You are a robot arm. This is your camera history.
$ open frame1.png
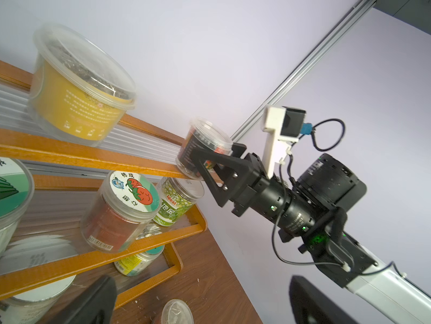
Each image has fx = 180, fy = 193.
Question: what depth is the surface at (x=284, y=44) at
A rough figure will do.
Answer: 648 millimeters

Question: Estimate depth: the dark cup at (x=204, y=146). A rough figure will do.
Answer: 243 millimeters

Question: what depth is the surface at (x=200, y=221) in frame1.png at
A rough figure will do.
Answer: 457 millimeters

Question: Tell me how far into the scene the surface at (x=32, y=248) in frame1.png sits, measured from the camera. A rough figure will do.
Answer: 182 millimeters

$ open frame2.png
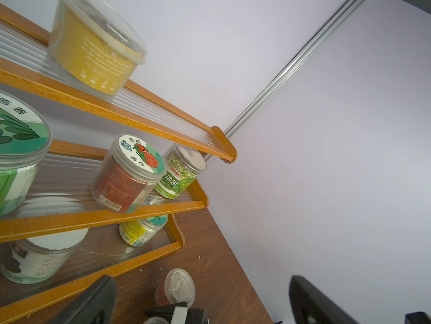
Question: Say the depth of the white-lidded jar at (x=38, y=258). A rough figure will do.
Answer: 207 millimeters

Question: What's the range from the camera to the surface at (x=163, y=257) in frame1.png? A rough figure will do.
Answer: 481 millimeters

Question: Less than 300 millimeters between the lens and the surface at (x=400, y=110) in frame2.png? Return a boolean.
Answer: false

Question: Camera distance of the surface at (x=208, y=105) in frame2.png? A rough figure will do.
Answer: 722 millimeters

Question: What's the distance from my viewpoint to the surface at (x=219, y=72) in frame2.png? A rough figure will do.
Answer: 621 millimeters

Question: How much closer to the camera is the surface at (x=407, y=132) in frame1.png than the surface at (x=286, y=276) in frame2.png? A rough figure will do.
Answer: 99 millimeters

